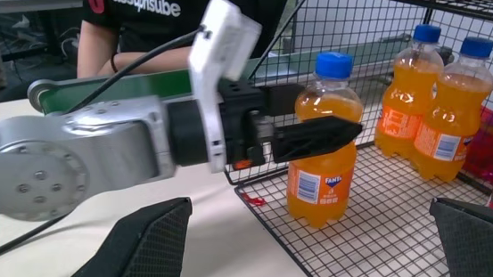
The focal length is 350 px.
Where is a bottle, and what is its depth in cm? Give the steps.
Location: (418, 66)
Endpoints: (389, 156), (430, 26)
Span in pixels = √((430 − 389)² + (156 − 26)²) = 136 px
Actual span ≈ 15.7 cm
Distance = focal length × actual span / span in pixels = 350 × 15.7 / 136 = 40.4 cm
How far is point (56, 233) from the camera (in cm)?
32.2
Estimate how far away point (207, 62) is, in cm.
22.4
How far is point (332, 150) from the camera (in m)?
0.277
